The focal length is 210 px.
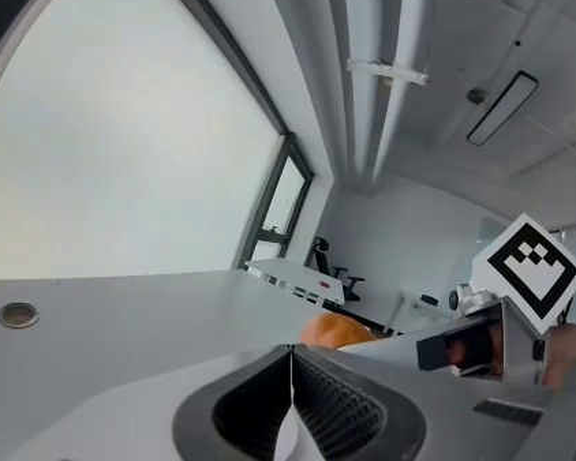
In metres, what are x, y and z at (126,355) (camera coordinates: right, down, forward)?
(-0.227, 0.171, 0.215)

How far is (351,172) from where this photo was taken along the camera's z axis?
2.564 meters

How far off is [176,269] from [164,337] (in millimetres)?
873

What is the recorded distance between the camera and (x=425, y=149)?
2.871 m

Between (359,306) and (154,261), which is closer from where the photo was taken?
(154,261)

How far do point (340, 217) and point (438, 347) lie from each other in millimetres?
3133

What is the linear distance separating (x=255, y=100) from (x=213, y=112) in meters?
0.357

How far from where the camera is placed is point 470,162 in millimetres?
2646

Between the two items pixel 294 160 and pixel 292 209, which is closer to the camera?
pixel 294 160

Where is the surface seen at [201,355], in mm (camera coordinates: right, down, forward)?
(-143, 203, 288)

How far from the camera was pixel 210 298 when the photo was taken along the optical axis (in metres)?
0.513

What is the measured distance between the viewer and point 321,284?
1254 mm

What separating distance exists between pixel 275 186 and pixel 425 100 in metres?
2.267

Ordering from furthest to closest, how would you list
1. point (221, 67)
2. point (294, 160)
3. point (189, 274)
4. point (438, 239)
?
point (438, 239)
point (294, 160)
point (221, 67)
point (189, 274)

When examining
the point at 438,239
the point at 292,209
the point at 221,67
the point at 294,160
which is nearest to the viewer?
the point at 221,67

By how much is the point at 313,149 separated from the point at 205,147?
1034 mm

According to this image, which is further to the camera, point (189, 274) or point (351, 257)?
point (351, 257)

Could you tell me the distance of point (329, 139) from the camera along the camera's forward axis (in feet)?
5.538

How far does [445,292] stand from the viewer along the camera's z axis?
2557mm

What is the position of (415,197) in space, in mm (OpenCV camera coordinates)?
(1950, -534, 2851)

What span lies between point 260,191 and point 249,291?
40.38 inches

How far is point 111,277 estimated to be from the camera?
38.3 centimetres

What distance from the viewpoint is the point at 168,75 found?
2.110 feet
